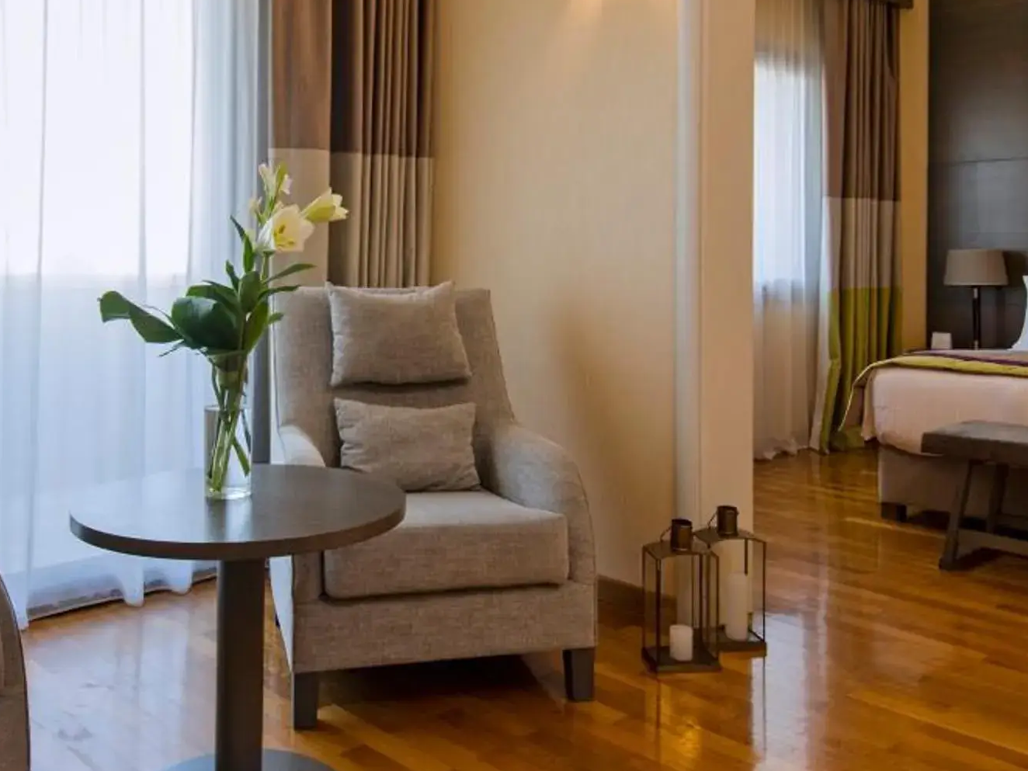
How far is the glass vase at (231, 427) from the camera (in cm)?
220.5
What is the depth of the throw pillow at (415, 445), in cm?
305.7
